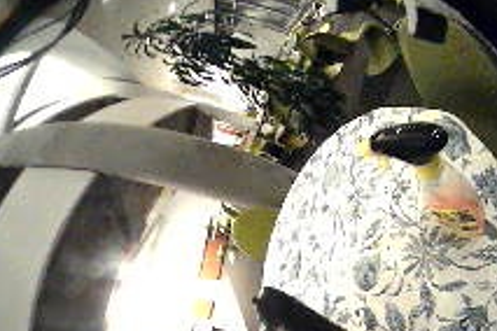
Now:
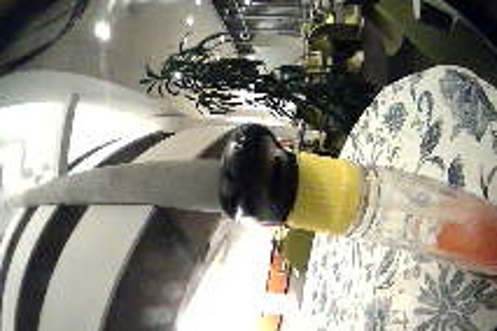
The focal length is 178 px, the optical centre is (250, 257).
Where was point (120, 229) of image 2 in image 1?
[56, 197]
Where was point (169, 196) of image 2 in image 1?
[115, 163]
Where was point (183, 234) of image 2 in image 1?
[120, 207]
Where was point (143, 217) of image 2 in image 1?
[82, 185]
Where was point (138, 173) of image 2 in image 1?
[86, 133]
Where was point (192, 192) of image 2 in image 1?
[142, 160]
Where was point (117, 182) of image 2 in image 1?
[61, 142]
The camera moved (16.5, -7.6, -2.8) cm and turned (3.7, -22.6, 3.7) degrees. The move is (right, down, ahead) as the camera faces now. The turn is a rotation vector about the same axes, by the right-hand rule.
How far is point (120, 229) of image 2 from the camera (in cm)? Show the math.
In image 1: (56, 197)
Lens distortion: too large to triangulate
Depth ~ 186.1 cm
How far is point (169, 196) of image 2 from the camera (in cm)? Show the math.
In image 1: (115, 163)
Lens distortion: too large to triangulate
Depth ~ 188.6 cm
